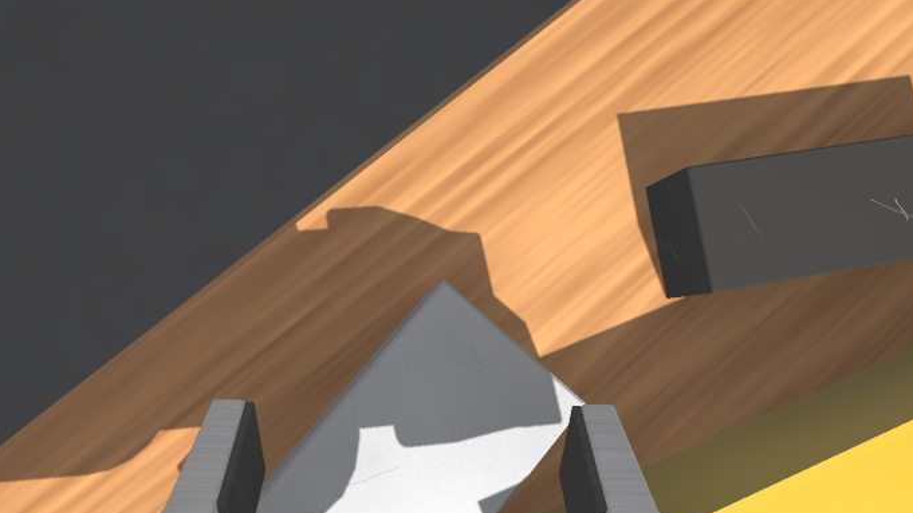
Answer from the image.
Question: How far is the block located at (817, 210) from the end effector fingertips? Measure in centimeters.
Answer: about 11.4 centimetres

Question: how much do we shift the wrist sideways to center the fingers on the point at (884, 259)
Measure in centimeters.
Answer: 11.5 centimetres right

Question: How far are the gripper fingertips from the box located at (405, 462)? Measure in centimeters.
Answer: about 1.5 centimetres

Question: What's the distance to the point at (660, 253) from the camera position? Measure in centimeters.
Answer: about 18.5 centimetres

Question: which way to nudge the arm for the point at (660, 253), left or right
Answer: right

